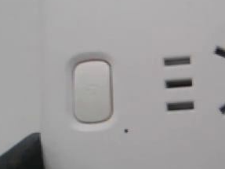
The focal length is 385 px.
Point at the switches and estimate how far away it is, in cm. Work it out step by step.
Position in the image: (91, 90)
Edge pixels: (92, 60), (92, 123)
Size in pixels = 123 - 60 = 63 px
Physical size ≈ 1.7 cm
Depth = focal length * physical size / size in pixels = 385 * 1.7 / 63 = 10.4 cm
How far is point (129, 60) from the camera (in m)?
0.10
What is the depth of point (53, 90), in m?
0.11
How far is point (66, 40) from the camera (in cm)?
10.9
